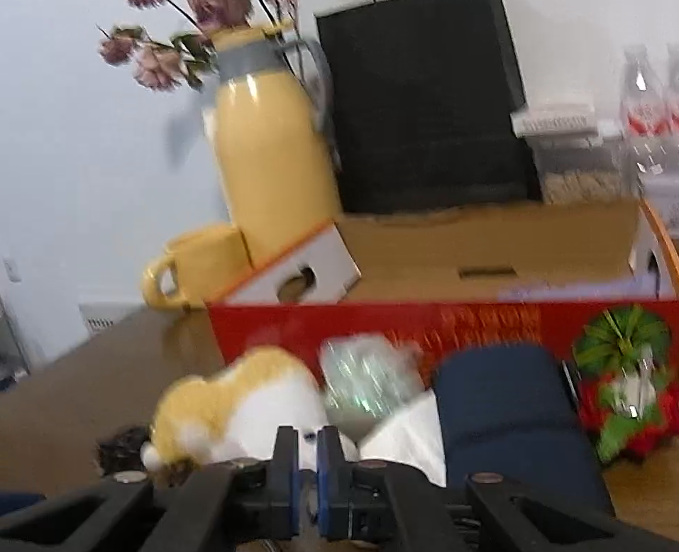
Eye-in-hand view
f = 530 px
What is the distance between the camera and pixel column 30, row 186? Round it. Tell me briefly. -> About 131 cm from the camera.
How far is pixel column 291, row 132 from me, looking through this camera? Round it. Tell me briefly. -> 60 cm.
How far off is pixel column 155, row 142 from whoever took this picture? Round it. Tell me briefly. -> Estimated at 102 cm.
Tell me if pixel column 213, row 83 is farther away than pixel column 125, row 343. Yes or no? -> Yes
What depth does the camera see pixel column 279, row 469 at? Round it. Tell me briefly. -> I'd say 10 cm.
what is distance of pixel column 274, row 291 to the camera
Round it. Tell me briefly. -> I'd say 45 cm.
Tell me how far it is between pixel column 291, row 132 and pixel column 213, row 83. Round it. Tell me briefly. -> Approximately 40 cm.
